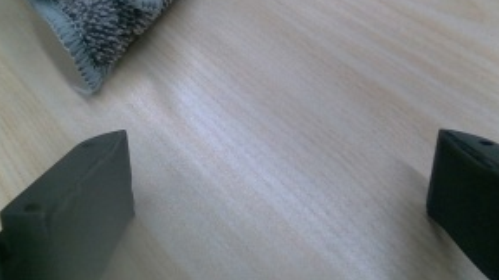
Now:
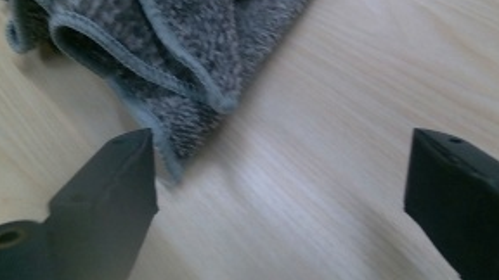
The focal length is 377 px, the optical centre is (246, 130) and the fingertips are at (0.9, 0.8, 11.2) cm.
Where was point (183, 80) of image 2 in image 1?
out of view
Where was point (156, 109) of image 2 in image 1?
[68, 8]
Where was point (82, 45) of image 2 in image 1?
out of view
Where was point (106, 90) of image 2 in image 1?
out of view
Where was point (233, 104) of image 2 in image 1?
[155, 1]
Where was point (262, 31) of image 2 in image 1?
out of view
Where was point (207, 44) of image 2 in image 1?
out of view
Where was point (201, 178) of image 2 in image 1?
[125, 90]
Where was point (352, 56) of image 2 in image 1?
out of view
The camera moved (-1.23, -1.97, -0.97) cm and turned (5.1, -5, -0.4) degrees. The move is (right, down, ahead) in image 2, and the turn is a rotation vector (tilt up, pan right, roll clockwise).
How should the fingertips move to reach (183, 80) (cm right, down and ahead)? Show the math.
Same point in image 1: out of view, so can't triangulate
Estimated depth ≈ 13.1 cm
Right of the camera = (x - centre x) * depth / focal length = (183 - 246) * 13.1 / 377 = -2.2 cm
Down from the camera = (y - centre y) * depth / focal length = (80 - 130) * 13.1 / 377 = -1.7 cm
From the fingertips = (right, down, depth) - fingertips = (-2.2, -1.7, 13.1) - (0.9, 0.8, 11.2) = (-3.1, -2.5, 1.9) cm
Would the fingertips close on that exact spot? no
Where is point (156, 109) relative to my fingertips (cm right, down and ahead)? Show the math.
Same point in image 1: (68, 8)
Lens distortion: small
Without the rotation = (68, 8) rotated by (-5.1, 5, 0.4) degrees = (111, 47)
Disparity in y = 47 - 109 = -62 px
Pixels from centre = 47 - 130 = -83 px
Depth = (focal length * move down - pixels from centre * move ahead) / disparity = (377 * (-1.97) - (-83) * (-0.97)) / (-62) = (-742.69 - 80.51) / (-62) = -823.2 / (-62) = 13.3 cm
Right of the camera = (x - centre x) * depth / focal length = (156 - 246) * 13.3 / 377 = -3.2 cm
Down from the camera = (y - centre y) * depth / focal length = (109 - 130) * 13.3 / 377 = -0.7 cm
From the fingertips = (right, down, depth) - fingertips = (-3.2, -0.7, 13.3) - (0.9, 0.8, 11.2) = (-4.1, -1.5, 2.1) cm
Would the fingertips close on that exact spot? no
